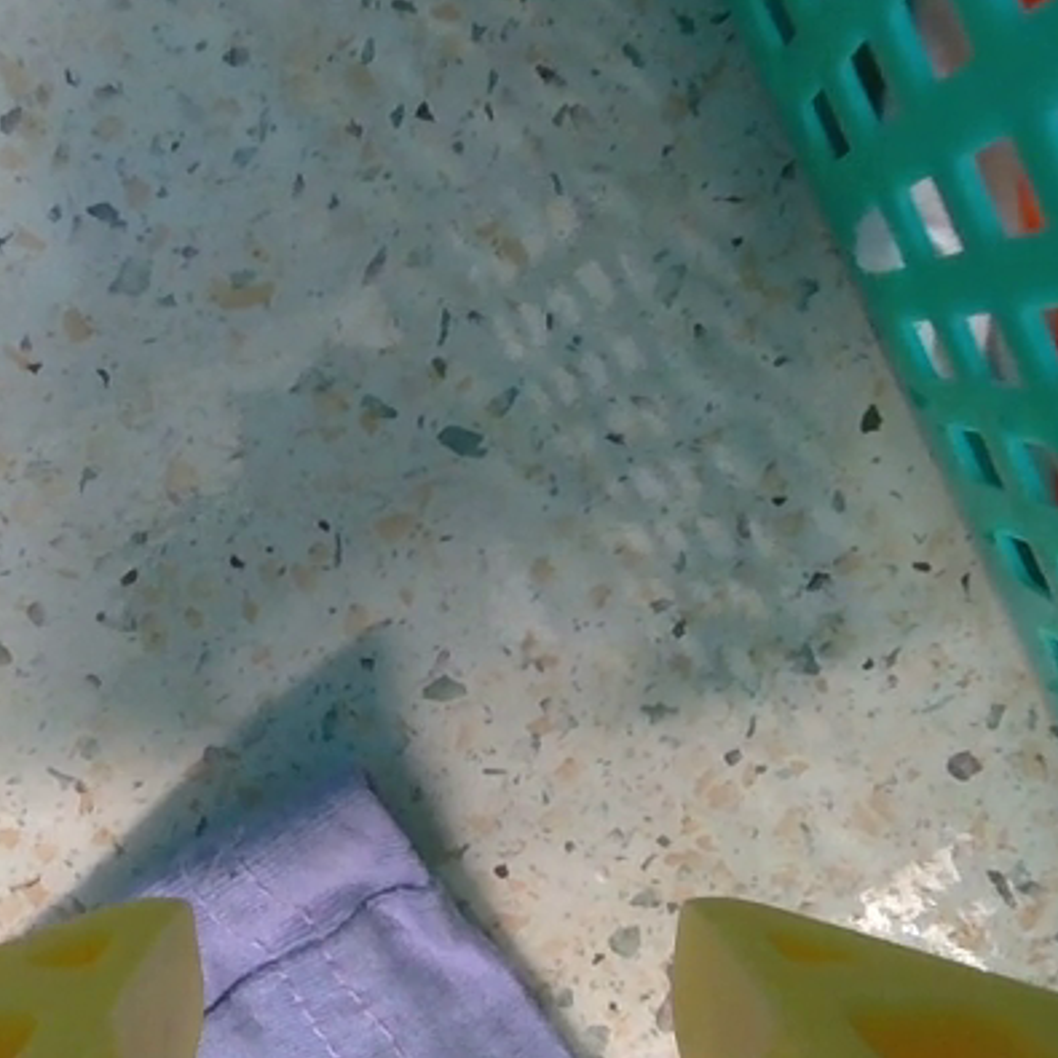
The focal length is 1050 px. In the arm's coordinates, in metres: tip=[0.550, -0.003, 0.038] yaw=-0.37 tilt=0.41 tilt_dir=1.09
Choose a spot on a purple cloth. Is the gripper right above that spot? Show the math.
Purple cloth: at (373, 1048)
Spot straight below the gripper: (427, 860)
Offset right in the image ≈ -0.007 m
Offset up in the image ≈ -0.022 m
Image right, in the arm's axes = (cos(yaw), sin(yaw)) = (cos(-0.37), sin(-0.37)) = (0.932, -0.362)
Image up, in the arm's axes = (-sin(yaw), cos(yaw)) = (0.362, 0.932)
Move = offset right · image right + offset up · image up = -0.007 · (0.932, -0.362) + (-0.022) · (0.362, 0.932) = (-0.014, -0.018) m
Target = tip + move = (0.550, -0.003) + (-0.014, -0.018) = (0.536, -0.021) m
Distance to move = √((-0.014)² + (-0.018)²) = 0.023 m
Lined up (within 0.02 m)? 0.023 ≥ 0.02, so no
